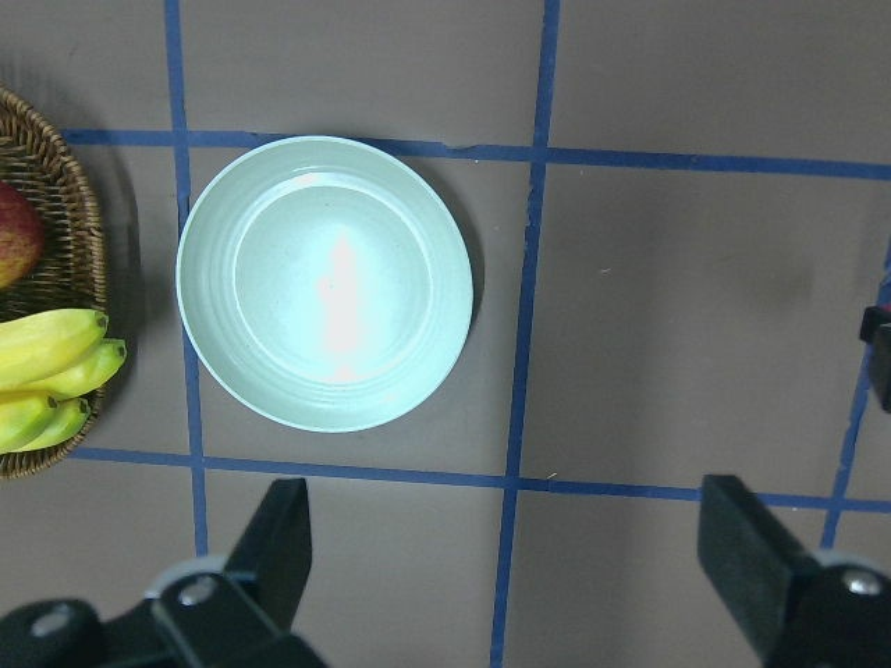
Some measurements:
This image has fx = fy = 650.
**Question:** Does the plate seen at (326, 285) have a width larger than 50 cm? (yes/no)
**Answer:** No

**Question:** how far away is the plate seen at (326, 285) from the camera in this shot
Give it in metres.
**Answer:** 0.445 m

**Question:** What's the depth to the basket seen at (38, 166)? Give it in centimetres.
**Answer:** 43.3 cm

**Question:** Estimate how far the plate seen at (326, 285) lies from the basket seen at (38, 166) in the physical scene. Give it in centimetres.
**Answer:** 20.7 cm

